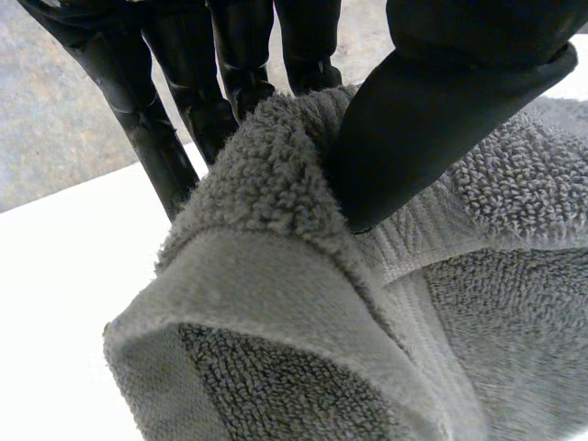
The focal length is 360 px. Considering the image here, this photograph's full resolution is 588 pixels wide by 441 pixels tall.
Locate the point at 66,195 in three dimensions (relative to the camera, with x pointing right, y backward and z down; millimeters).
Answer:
(-366, -574, -45)

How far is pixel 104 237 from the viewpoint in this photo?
42.7cm

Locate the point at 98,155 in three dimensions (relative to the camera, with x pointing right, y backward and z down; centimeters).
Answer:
(-33.1, -60.5, -11.5)

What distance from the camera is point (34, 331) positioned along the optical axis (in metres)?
0.310

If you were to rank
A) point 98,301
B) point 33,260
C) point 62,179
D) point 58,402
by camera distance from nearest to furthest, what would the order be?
point 58,402 → point 98,301 → point 33,260 → point 62,179

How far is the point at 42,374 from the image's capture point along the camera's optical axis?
0.266m

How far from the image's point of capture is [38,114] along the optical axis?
54.4 cm

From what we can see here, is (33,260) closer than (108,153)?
Yes

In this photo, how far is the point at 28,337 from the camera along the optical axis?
30.4 centimetres

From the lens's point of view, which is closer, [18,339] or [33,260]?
[18,339]

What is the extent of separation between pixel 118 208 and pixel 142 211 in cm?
4.9

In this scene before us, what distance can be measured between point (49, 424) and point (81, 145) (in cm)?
48.1

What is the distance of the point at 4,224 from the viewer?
526 millimetres

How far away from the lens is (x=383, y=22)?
0.742m

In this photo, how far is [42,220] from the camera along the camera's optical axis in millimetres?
511

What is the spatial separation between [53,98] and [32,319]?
378mm

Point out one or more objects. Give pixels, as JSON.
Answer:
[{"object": "towel", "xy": [303, 304]}]

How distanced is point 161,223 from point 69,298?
0.412 feet
